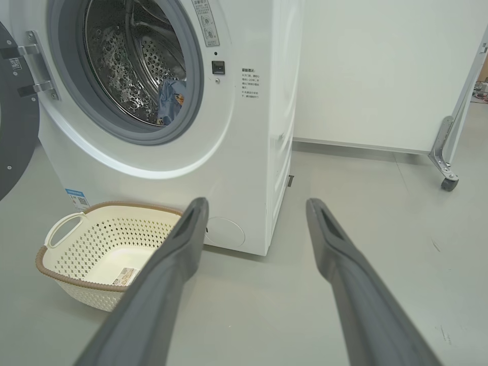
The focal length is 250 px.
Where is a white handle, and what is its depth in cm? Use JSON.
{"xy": [74, 215], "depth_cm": 58.6}
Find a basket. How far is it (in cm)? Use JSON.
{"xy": [95, 261], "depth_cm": 64.2}
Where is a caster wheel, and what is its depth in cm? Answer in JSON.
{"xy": [449, 184], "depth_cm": 91.4}
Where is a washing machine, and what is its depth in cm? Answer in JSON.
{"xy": [147, 83], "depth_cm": 90.5}
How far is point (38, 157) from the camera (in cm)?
118.0
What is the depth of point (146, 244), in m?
0.686
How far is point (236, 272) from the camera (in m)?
0.653
